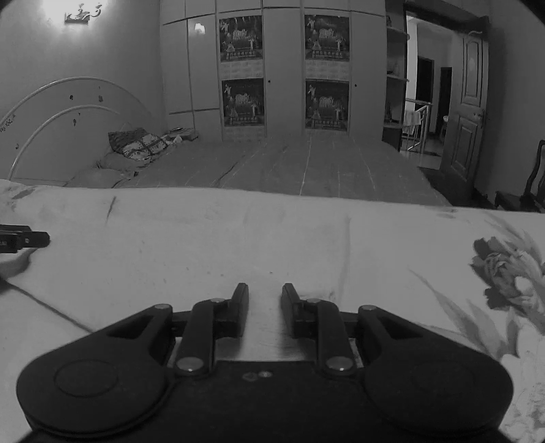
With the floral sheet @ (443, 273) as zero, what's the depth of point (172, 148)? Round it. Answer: ~152 cm
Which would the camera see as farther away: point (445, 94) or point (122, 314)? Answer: point (445, 94)
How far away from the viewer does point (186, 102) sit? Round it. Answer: ~209 cm
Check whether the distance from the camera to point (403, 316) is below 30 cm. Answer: yes
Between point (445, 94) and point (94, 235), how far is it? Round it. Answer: ~686 cm
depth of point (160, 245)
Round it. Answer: ~19 cm
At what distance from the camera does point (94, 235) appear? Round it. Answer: ~20 cm
